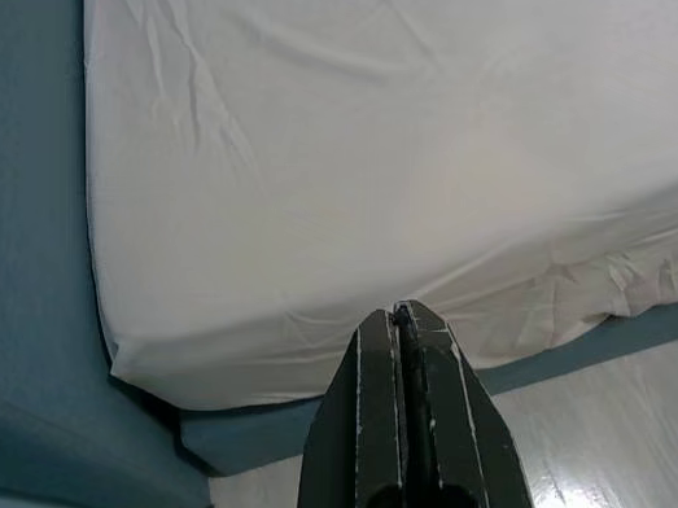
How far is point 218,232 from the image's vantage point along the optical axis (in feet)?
1.73

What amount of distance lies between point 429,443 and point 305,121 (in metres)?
0.56

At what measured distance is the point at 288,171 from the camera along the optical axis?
0.55 m

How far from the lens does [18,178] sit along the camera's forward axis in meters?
0.46

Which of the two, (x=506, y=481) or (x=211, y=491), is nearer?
(x=506, y=481)

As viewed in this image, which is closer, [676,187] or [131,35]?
[676,187]

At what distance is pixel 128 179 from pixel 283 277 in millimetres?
231

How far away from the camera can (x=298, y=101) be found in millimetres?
613

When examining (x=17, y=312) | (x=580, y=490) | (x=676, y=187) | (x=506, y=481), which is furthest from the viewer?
(x=580, y=490)

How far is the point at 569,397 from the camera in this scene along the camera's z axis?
0.79 metres

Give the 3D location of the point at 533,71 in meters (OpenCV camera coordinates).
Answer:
(0.213, -0.199, 0.567)

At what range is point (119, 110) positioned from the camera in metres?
0.65

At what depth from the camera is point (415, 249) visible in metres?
0.47

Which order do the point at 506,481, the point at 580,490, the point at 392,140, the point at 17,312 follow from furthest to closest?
the point at 580,490, the point at 392,140, the point at 17,312, the point at 506,481

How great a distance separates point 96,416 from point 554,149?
1.623 feet

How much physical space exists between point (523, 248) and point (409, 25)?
13.60 inches

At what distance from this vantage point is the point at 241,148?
585mm

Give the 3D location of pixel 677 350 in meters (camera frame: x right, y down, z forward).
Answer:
(0.544, 0.155, 0.809)

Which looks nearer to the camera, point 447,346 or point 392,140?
point 447,346

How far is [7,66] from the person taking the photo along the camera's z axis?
0.50m

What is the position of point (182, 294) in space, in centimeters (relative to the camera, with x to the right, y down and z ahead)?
(-14.6, 3.9, 49.3)

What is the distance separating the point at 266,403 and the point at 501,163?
1.233ft

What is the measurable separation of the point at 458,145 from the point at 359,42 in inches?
8.59
